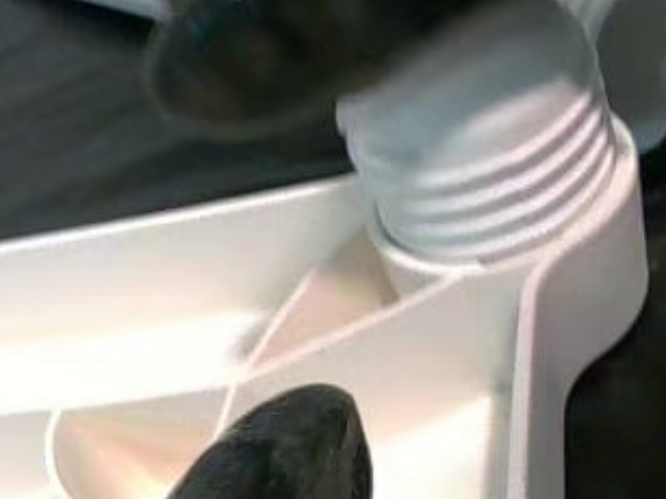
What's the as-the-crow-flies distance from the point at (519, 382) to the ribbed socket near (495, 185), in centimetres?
3.0 cm
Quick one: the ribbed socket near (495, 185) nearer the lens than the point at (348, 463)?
no
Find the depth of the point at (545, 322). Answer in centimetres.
13.9 cm
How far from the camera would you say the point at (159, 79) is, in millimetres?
123 mm
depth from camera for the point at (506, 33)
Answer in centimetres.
12.0 cm
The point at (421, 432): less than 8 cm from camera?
no
